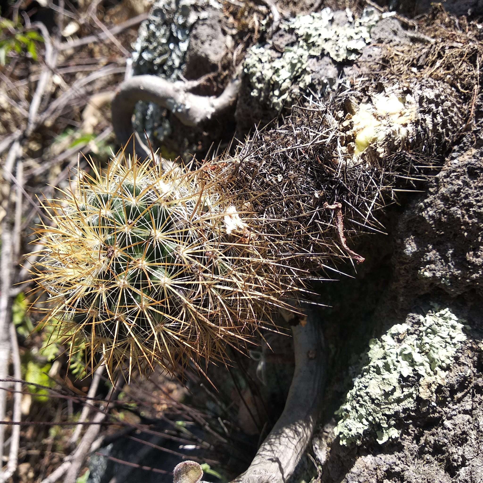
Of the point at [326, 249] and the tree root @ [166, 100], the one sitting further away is the tree root @ [166, 100].
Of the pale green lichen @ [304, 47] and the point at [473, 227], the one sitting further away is the pale green lichen @ [304, 47].
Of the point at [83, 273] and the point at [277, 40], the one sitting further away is the point at [277, 40].
